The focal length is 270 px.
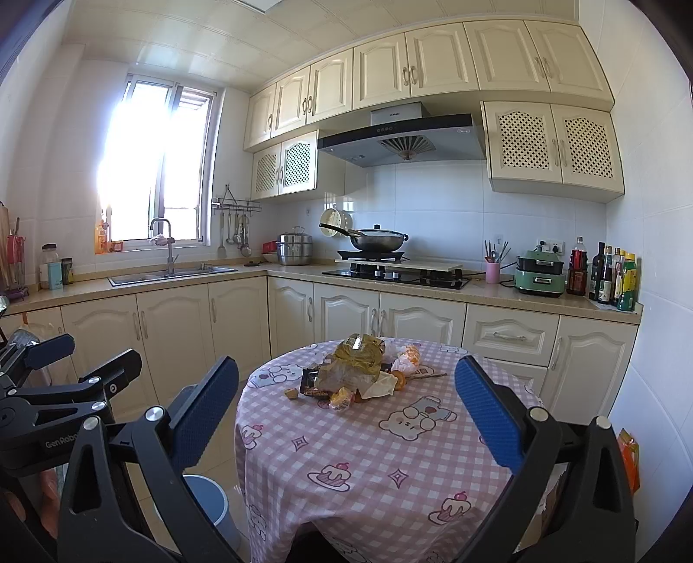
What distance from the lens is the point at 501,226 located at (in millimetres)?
1355

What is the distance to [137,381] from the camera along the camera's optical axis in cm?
98.9

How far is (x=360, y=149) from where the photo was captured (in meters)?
1.463

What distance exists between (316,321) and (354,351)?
3.465 ft

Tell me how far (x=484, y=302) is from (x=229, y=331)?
1369mm

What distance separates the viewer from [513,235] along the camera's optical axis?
4.327ft

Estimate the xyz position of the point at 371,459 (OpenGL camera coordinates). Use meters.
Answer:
(0.034, -0.233, -0.293)

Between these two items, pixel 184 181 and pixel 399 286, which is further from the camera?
pixel 184 181

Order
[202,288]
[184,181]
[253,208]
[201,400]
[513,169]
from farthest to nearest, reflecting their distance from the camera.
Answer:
[253,208], [184,181], [202,288], [513,169], [201,400]

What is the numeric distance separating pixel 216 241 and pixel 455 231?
1.748m

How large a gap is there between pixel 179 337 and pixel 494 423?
1.489m

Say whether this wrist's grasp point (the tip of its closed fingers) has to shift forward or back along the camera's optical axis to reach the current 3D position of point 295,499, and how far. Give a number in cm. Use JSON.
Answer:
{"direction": "forward", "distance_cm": 10.1}

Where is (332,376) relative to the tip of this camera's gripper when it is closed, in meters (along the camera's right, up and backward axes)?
(-0.022, -0.120, -0.295)

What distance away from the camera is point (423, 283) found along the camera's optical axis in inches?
48.39

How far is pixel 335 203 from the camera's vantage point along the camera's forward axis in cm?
202.6

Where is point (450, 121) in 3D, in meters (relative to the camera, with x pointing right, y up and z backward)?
(0.479, 0.734, -0.998)

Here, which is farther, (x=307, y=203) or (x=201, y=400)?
(x=307, y=203)

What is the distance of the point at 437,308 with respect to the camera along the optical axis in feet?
3.547

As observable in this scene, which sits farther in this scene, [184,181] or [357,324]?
[184,181]

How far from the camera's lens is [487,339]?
967 millimetres

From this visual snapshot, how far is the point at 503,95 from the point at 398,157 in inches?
31.62

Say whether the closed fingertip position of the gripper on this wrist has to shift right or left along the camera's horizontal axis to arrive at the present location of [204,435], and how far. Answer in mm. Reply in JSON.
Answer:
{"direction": "left", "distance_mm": 53}

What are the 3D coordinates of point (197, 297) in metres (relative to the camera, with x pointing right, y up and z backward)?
(-0.802, -0.084, -1.288)

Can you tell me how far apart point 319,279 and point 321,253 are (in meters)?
0.735

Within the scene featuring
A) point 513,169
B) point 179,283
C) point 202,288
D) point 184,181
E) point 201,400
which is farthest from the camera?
point 184,181

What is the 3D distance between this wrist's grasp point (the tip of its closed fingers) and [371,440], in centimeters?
28.2

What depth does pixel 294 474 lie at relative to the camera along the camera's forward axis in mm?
261
